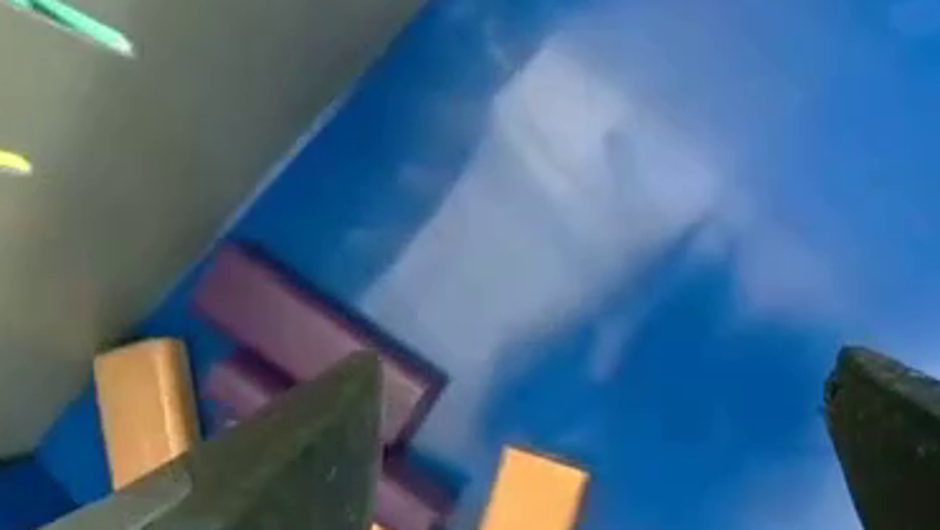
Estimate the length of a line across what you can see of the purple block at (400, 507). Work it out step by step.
Actual size ≈ 1.7 cm
Opposite edges: (385, 529), (423, 478)
Size in the image = sqrt((423 - 385)^2 + (529 - 478)^2) = 64 px
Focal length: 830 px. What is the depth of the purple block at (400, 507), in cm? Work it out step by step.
Distance from the camera = focal length * actual size / size in the image = 830 * 1.7 / 64 = 22.0 cm
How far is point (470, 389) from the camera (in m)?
0.244
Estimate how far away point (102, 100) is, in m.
0.171
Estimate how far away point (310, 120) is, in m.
0.249
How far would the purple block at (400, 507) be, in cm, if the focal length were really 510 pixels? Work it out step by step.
Distance from the camera = focal length * actual size / size in the image = 510 * 1.7 / 64 = 13.5 cm
